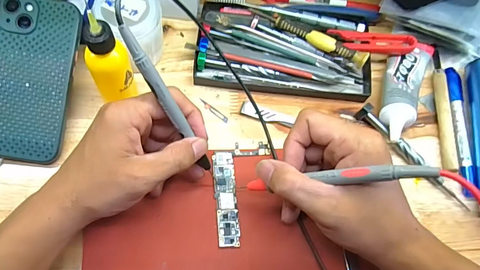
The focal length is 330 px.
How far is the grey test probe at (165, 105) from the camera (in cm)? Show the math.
Opposite edges: (119, 24), (209, 170)
True span ≈ 12.7 cm
Apparent span = sqrt((209 - 119)^2 + (170 - 24)^2) = 172 px
Depth = focal length * true span / apparent span = 330 * 12.7 / 172 = 24.4 cm
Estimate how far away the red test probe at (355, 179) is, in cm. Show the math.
Opposite edges: (246, 185), (439, 168)
True span ≈ 13.8 cm
Apparent span = sqrt((439 - 246)^2 + (185 - 168)^2) = 194 px
Depth = focal length * true span / apparent span = 330 * 13.8 / 194 = 23.5 cm
